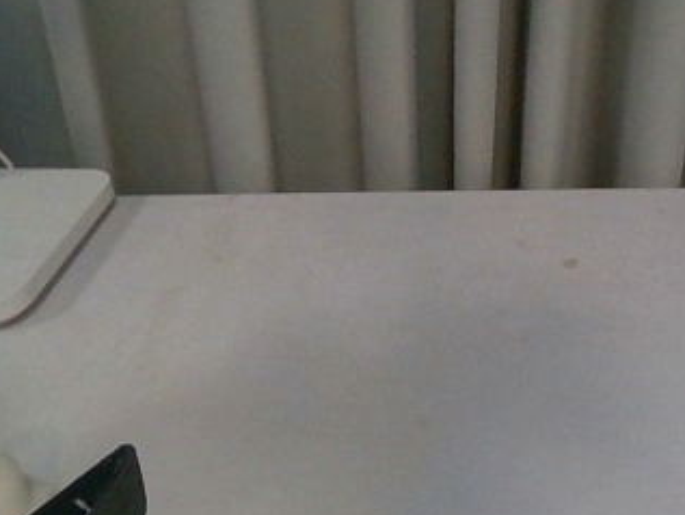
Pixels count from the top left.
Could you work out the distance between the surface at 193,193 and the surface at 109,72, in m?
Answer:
0.104 m
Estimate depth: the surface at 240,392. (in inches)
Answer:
15.8 in
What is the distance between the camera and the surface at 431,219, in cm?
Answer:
54.6 cm
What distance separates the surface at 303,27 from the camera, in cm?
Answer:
58.1 cm
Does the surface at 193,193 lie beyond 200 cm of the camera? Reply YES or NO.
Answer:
NO
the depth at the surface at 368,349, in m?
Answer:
0.425 m
